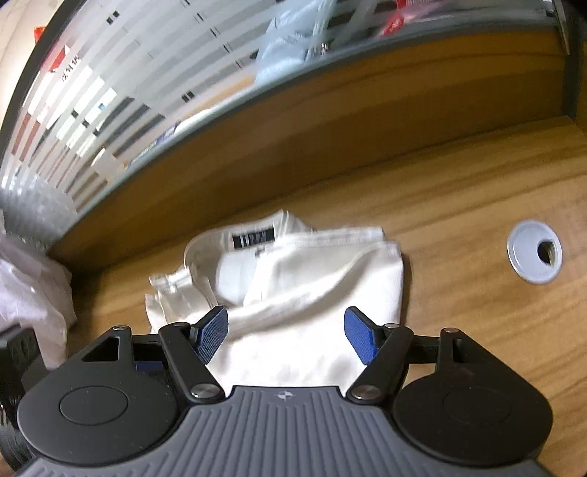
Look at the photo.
> Does the surface at (346, 138) lie beyond 8 inches of the camera? True or false?
True
> How far from the camera would you say the surface at (479, 97) is, in inches? Leave out the unit.
7.6
> Measure how much further back the surface at (339, 133) is relative to the surface at (474, 299). [inches] Leave out the unit.
3.1
> Seen from the camera, which is farther off, the surface at (263, 343) or the surface at (381, 313)?
surface at (263, 343)
> what is distance of the surface at (166, 295) to the camera
[inches] Leave out the unit.
10.9
> dist the surface at (479, 97) to the surface at (381, 313), in inches? Leave out the unit.
9.4
> Between the surface at (263, 343) and the surface at (339, 133), what's the distance, in inches? Leave out the unit.
8.5
> Calculate the distance from the surface at (346, 138) to the surface at (474, 299). [inches] Leave out the unit.
7.6
